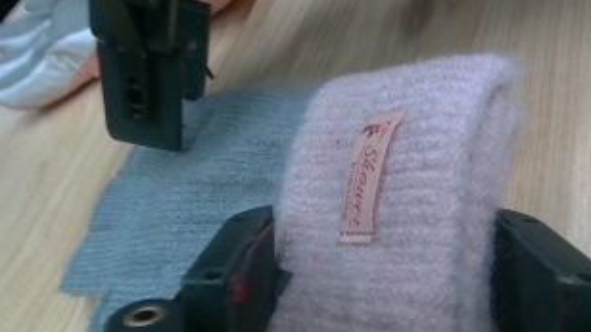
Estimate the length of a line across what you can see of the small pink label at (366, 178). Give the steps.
Physical size ≈ 3.1 cm
Edges: (350, 242), (383, 114)
Size in pixels = sqrt((383 - 350)^2 + (242 - 114)^2) = 132 px
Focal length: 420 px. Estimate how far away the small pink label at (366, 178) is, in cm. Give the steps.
Distance from the camera = focal length * physical size / size in pixels = 420 * 3.1 / 132 = 9.9 cm
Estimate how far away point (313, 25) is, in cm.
19.4
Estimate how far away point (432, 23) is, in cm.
16.2
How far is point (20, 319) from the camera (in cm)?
18.1
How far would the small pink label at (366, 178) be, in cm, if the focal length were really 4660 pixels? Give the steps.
Distance from the camera = focal length * physical size / size in pixels = 4660 * 3.1 / 132 = 109.4 cm
